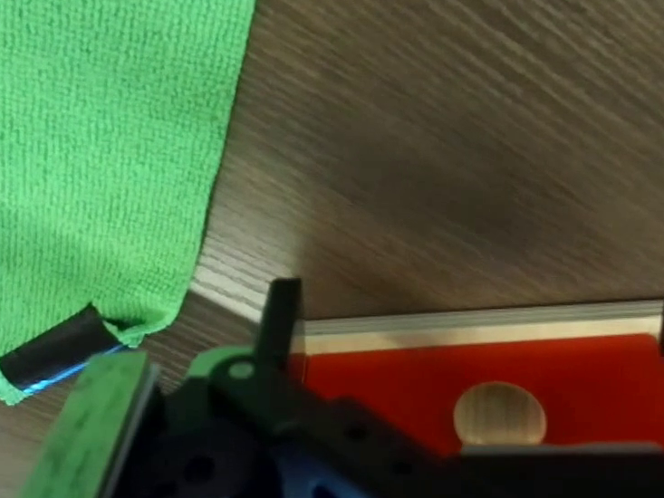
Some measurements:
Find which of the spot at x=350, y=292 and the spot at x=115, y=458 lies farther from the camera. Reply in plain English.
Answer:
The spot at x=350, y=292 lies farther out.
Tell me the distance between the spot at x=350, y=292 and the spot at x=115, y=458. I need it in millimetres. Reply in plain English.
Answer:
Approximately 140 millimetres.
The spot at x=175, y=493 from the spot at x=240, y=407, distance in millimetres? Reply in plain English.
Answer:
It comes to 17 millimetres.
Does the spot at x=175, y=493 appear deeper in the image than the spot at x=360, y=466?
Answer:
yes
Between the spot at x=292, y=243 and the spot at x=240, y=407, which is at greater depth? Reply in plain English.
Answer:
The spot at x=292, y=243 is more distant.
